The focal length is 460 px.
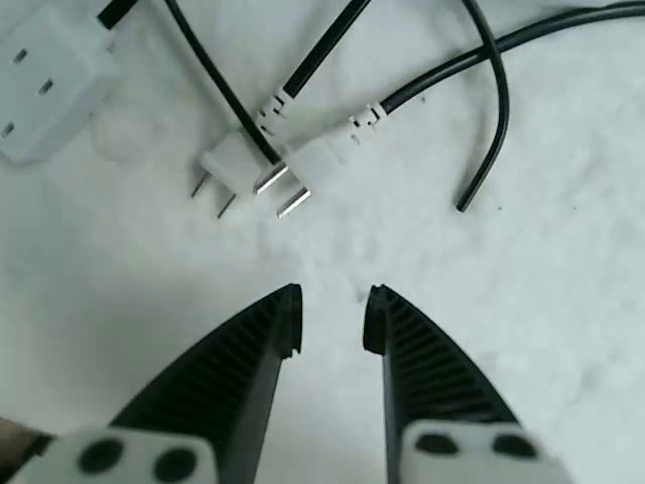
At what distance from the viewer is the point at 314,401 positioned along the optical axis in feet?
0.669

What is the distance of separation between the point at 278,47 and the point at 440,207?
8.3 centimetres

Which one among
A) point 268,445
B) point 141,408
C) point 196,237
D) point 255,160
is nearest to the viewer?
point 141,408

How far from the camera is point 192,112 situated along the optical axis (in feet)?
0.559

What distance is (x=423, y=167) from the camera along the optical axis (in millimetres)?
170

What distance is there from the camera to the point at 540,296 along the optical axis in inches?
7.13

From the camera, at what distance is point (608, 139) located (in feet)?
0.531

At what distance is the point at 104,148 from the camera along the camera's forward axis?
0.583 feet

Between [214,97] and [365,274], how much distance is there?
0.089 metres

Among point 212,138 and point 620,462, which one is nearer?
point 212,138

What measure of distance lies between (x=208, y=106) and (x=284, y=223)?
52 mm

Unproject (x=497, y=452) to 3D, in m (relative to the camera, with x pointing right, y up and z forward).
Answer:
(0.029, -0.034, 0.073)

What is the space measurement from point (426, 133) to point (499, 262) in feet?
0.191

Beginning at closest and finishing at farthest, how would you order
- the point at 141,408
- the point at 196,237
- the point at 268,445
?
the point at 141,408
the point at 196,237
the point at 268,445

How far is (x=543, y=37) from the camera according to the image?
154mm

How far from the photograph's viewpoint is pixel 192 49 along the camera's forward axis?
15.9cm

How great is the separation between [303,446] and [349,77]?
162mm

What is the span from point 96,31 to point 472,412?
0.171 meters

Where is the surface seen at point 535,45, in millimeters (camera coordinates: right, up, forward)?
(74, 64, 155)

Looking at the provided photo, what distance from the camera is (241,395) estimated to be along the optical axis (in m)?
0.090

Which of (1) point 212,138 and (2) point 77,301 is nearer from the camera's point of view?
(1) point 212,138

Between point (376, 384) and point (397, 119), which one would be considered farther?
point (376, 384)

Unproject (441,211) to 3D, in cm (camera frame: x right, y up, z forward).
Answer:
(4.8, 0.9, 17.4)
